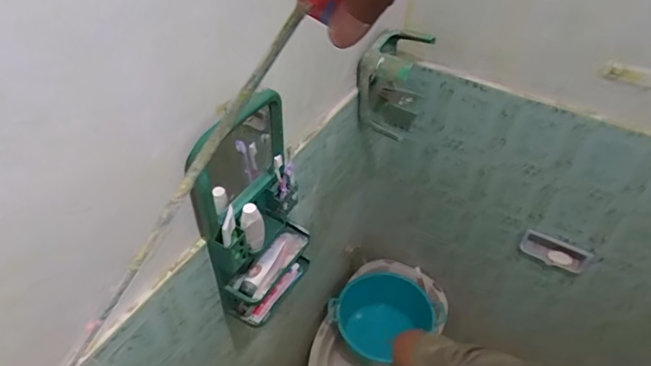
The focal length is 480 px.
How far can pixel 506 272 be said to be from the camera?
186.6cm

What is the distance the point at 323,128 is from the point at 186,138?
578mm

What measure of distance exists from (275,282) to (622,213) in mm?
1098

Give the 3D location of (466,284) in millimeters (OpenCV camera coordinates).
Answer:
(600, 433, 2028)

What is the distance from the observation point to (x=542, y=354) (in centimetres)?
199.2

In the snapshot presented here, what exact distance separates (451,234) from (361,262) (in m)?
0.407

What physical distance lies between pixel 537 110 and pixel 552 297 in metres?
0.815

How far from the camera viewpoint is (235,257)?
101.2 cm

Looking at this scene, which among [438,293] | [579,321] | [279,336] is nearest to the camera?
[279,336]

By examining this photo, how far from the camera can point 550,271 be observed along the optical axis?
1769 mm

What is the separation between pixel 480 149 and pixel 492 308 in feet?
2.607

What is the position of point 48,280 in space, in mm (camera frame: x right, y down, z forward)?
(-370, 130, 634)

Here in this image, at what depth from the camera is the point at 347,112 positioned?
1440 millimetres

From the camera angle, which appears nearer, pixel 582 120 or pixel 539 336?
pixel 582 120

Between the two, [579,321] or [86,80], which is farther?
[579,321]

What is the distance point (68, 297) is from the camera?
2.165 feet

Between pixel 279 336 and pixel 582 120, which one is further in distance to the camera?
pixel 279 336

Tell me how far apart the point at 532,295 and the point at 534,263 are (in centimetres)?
17.3

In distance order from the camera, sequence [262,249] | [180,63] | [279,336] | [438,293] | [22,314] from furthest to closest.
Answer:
1. [438,293]
2. [279,336]
3. [262,249]
4. [180,63]
5. [22,314]

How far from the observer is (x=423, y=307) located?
85.91 inches

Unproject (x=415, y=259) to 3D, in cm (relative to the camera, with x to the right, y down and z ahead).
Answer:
(39.3, 33.2, 207.5)

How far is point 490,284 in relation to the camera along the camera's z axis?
6.413 ft

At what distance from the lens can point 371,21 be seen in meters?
0.198
